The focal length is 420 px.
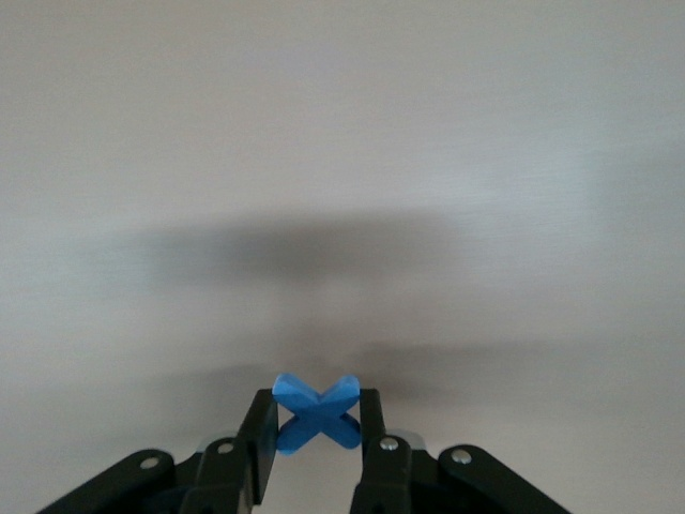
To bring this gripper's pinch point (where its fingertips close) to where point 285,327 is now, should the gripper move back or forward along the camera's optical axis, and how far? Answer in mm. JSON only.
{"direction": "forward", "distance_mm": 27}

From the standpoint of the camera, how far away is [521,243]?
178 millimetres

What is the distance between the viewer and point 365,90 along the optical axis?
7.03 inches

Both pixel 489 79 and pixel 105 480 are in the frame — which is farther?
pixel 489 79

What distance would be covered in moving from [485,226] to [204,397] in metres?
0.152

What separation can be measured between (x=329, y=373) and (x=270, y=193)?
8.7 centimetres

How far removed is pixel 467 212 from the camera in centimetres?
17.9

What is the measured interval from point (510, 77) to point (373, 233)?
0.087 meters

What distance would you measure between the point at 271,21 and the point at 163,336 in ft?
0.500

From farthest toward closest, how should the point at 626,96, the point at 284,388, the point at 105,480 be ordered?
the point at 626,96 → the point at 284,388 → the point at 105,480

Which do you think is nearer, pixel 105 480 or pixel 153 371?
pixel 105 480

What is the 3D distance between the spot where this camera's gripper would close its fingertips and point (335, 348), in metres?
0.033

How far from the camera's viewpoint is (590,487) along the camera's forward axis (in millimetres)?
184

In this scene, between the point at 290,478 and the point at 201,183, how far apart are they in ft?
0.477

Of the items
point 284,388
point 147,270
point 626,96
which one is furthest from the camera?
point 147,270

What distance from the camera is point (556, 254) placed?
0.177m

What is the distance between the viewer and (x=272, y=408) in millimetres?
147

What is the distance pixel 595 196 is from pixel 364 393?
0.413 ft

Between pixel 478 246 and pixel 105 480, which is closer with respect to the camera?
pixel 105 480

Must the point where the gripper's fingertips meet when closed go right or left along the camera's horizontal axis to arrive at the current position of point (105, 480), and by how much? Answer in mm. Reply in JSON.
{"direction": "left", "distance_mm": 48}

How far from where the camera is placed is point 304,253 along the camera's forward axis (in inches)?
7.38

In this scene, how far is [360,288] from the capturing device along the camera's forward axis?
18.6 cm

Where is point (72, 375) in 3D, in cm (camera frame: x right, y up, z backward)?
(-13.6, -5.8, -20.4)

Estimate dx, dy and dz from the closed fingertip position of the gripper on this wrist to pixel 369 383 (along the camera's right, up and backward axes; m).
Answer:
(0.022, 0.002, -0.026)

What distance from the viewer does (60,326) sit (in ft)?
0.665

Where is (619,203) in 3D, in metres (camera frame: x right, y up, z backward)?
(0.115, 0.023, -0.172)

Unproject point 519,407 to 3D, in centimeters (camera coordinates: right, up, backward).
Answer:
(7.8, -6.7, -18.4)
